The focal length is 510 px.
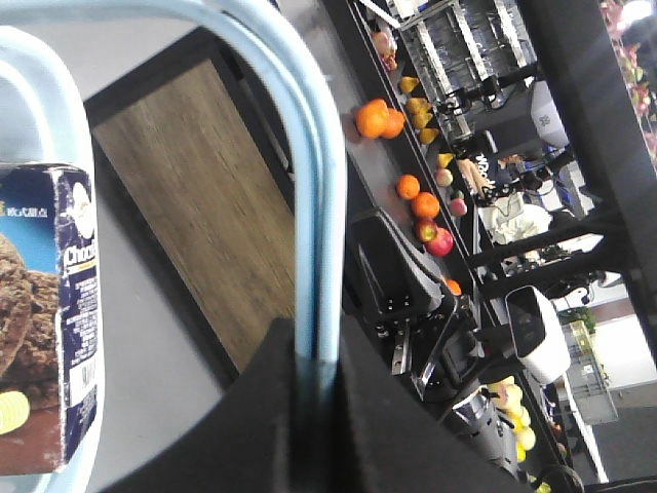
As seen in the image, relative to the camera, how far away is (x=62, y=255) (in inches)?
8.66

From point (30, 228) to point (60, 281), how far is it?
0.091 ft

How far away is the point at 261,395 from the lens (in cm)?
8.2

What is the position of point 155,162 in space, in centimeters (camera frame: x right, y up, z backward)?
(-38.8, 14.8, -122.8)

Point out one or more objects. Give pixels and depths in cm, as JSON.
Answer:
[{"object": "cookies", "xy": [51, 329], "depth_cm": 22.8}, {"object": "handle", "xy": [323, 205], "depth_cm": 9.5}]

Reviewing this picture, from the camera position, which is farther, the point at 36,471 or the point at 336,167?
the point at 36,471

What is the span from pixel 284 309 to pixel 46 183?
121.7 cm

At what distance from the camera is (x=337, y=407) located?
98mm

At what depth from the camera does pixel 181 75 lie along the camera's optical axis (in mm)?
1150

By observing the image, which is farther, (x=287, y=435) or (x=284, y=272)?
(x=284, y=272)

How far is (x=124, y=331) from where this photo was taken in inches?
54.48

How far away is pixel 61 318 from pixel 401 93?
217.7 cm

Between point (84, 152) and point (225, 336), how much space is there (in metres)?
1.263

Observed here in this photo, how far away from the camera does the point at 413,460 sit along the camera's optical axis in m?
0.066

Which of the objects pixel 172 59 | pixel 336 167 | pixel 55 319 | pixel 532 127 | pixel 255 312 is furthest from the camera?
pixel 532 127

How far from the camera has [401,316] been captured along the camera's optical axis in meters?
0.344

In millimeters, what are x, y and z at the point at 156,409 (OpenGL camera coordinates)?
(-432, -502, -1383)

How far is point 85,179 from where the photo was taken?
0.229 m
